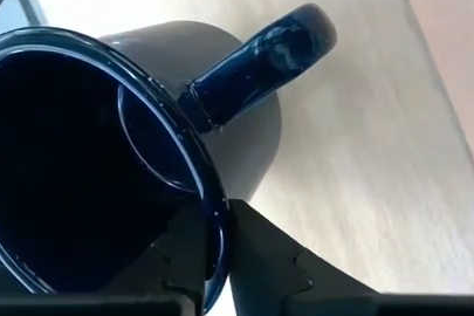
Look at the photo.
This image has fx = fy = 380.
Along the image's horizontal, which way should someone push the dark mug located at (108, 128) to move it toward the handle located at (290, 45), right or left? right
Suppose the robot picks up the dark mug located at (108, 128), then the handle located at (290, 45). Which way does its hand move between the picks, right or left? right
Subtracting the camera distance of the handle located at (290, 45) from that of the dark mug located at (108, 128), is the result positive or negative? positive
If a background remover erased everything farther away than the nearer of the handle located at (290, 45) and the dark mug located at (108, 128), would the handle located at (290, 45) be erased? no
